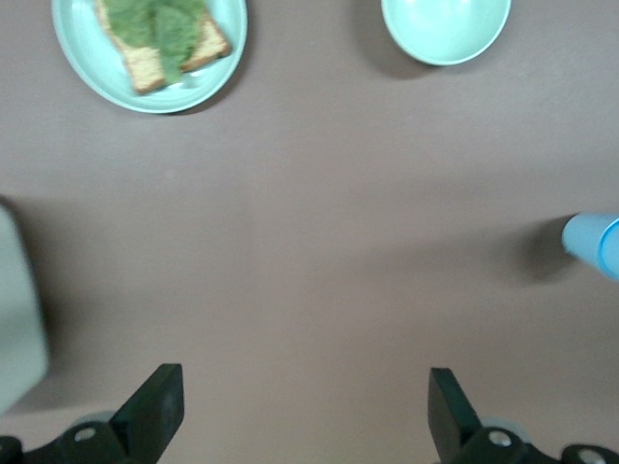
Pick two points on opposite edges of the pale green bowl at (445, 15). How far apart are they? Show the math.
Actual span ~ 13.0 cm
Opposite edges: (384, 17), (506, 17)
Span in the image = 506 - 384 = 122 px
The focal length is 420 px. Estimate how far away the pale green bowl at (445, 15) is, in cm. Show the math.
Distance = focal length * actual span / span in the image = 420 * 13.0 / 122 = 44.8 cm
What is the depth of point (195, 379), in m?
0.552
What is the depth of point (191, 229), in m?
0.513
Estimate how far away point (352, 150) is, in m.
0.505
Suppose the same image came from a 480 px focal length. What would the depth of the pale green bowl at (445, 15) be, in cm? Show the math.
Distance = focal length * actual span / span in the image = 480 * 13.0 / 122 = 51.1 cm
